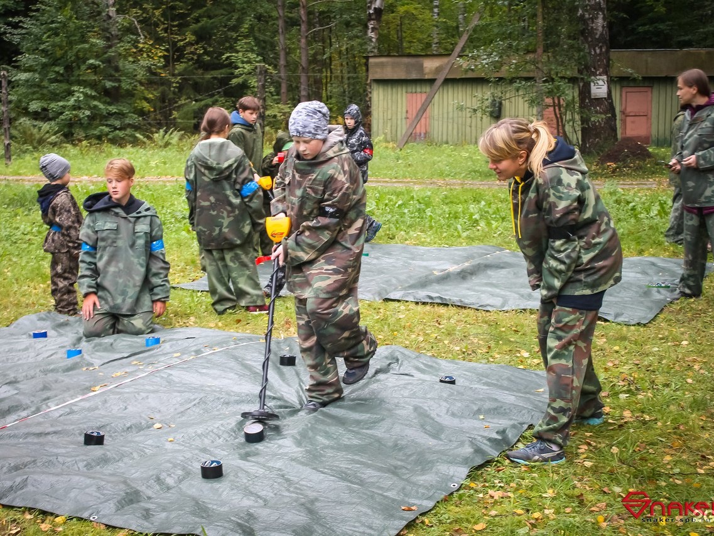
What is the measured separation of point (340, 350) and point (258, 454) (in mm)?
1044

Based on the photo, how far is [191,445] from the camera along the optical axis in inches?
176

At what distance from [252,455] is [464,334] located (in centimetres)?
313

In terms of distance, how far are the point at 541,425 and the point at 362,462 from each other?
3.19 feet

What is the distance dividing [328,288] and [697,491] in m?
2.27

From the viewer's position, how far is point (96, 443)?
14.7 ft

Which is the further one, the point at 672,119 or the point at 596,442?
the point at 672,119

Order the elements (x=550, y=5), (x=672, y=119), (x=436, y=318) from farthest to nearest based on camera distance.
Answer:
1. (x=672, y=119)
2. (x=550, y=5)
3. (x=436, y=318)

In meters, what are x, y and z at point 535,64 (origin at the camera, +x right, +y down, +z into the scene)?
(3.79, -4.31, 17.39)

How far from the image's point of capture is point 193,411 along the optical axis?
505 cm

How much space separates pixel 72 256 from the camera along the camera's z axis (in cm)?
774

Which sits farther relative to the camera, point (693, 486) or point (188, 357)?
point (188, 357)

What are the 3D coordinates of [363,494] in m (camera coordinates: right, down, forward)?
(0.03, 1.06, 3.84)

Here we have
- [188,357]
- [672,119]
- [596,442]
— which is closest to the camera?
[596,442]

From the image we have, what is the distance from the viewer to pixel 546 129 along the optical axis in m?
4.14

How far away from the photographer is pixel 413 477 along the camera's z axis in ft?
13.2

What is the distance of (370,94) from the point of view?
89.8 ft

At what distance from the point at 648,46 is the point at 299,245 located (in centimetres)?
3059

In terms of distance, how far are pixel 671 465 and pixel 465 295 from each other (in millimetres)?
4094

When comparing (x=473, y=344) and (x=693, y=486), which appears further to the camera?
(x=473, y=344)

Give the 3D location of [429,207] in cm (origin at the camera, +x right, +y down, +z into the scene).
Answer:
(119, -101, 1353)

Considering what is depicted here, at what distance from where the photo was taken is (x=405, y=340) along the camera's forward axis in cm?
688

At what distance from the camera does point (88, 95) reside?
25.2 meters
